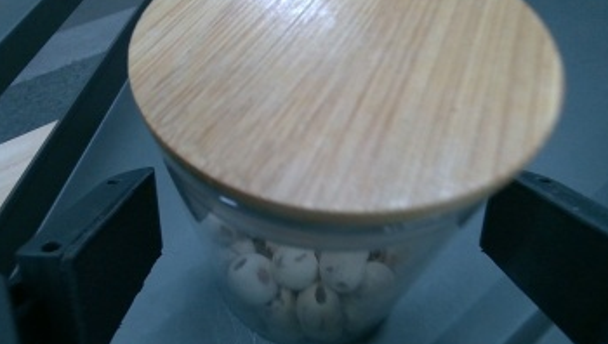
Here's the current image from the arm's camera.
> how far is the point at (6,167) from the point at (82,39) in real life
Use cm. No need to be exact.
129 centimeters
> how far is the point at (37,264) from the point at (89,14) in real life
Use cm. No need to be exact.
168 centimeters
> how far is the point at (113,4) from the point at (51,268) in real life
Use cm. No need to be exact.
172 centimeters
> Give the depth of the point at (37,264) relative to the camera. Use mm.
58 millimeters
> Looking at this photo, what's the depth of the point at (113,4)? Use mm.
1455 millimeters
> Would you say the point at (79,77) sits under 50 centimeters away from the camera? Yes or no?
no
